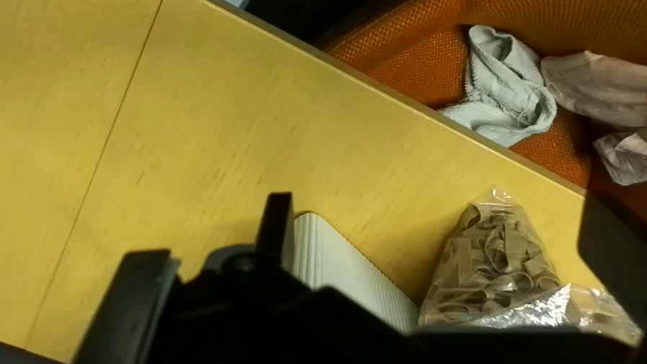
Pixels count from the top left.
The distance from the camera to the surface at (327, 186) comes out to 20.4 in.
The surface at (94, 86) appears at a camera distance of 18.6 in.
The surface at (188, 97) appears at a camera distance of 18.7 in.
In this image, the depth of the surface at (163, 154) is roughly 19.9 in.
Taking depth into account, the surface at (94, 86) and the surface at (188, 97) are 3.2 in apart.
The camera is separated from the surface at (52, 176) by 20.5 in.
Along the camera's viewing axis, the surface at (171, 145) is 19.7 in out.
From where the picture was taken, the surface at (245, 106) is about 18.9 in away.
